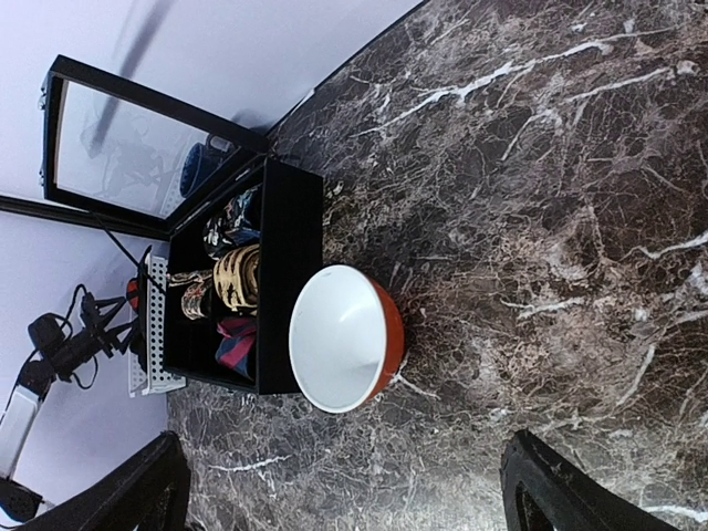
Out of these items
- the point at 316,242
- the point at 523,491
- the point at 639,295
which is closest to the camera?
the point at 523,491

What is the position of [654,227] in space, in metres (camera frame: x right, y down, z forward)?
(0.186, -0.023, 0.174)

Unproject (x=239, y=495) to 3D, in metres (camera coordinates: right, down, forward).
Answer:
(-0.157, 0.344, 0.485)

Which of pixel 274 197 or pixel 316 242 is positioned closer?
pixel 274 197

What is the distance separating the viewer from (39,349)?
0.563 m

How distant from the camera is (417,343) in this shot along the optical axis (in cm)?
30.0

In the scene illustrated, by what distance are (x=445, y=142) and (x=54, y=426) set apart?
936 mm

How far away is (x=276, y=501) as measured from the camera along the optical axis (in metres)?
0.414

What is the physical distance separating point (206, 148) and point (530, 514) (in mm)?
447

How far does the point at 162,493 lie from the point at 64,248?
37.22 inches

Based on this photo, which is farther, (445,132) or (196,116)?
(196,116)

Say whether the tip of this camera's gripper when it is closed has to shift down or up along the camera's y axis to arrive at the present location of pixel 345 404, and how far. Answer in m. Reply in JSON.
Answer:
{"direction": "down", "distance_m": 0.053}

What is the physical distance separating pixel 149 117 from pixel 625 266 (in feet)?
1.421

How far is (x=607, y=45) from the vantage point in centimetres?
19.7

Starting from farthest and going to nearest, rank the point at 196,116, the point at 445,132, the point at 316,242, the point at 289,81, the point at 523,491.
1. the point at 289,81
2. the point at 316,242
3. the point at 196,116
4. the point at 445,132
5. the point at 523,491

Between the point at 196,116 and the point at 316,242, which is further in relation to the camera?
the point at 316,242

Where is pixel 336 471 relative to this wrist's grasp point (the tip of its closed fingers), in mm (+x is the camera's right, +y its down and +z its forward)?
(-7, 155, 251)

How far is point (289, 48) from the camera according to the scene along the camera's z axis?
430mm

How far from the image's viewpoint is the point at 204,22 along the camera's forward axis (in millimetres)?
371

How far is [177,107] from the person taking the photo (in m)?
0.323

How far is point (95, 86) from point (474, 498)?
1.529ft

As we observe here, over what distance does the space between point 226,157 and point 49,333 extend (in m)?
0.541

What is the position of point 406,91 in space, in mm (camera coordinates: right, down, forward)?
(63, -175, 349)

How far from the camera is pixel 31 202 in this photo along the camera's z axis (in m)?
0.700

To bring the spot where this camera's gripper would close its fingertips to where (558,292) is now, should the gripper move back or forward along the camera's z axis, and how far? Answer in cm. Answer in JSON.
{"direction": "forward", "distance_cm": 12.5}

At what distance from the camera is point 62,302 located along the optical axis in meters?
0.729

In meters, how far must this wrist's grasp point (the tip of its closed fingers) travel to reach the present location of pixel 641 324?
0.193
